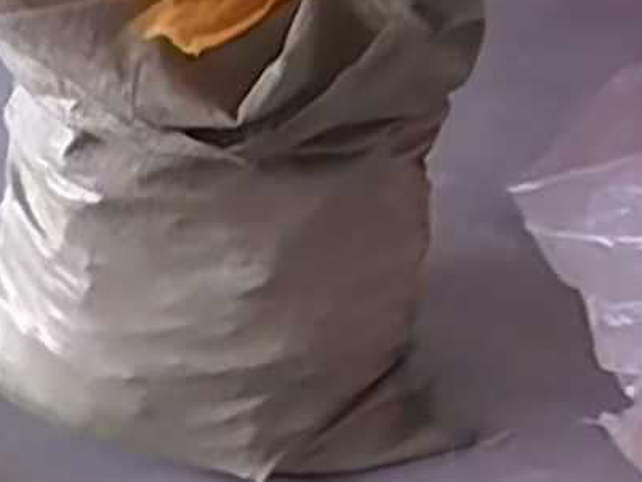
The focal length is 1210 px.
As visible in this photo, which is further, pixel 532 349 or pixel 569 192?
pixel 532 349

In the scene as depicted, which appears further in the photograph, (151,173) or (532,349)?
(532,349)

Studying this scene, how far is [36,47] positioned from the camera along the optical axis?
0.882 metres

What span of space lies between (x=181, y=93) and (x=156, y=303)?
8.67 inches

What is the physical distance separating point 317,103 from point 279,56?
0.070 meters

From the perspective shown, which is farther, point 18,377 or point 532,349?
point 532,349

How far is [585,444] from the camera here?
1.208 meters

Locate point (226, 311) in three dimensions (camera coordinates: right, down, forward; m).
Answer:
(-0.081, 0.060, 1.037)

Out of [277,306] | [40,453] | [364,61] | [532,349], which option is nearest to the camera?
[364,61]

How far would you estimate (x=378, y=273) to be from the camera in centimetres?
113.4

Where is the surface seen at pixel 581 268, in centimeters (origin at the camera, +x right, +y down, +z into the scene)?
(21.0, 2.3, 103.8)

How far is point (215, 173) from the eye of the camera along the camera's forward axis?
3.225ft

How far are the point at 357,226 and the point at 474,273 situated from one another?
43.6 centimetres

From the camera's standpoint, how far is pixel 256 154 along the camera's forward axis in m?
0.986

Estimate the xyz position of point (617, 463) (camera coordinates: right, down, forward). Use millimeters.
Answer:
(274, 210, 1184)

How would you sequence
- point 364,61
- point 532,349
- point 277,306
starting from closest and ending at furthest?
point 364,61 → point 277,306 → point 532,349

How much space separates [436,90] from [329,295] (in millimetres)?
201

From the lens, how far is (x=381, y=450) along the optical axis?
117.5cm

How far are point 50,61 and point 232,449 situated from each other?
1.356 feet

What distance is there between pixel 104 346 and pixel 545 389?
0.537 meters

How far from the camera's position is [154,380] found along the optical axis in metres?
1.072

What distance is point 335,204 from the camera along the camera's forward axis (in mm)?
1062

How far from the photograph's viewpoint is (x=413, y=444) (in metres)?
1.190
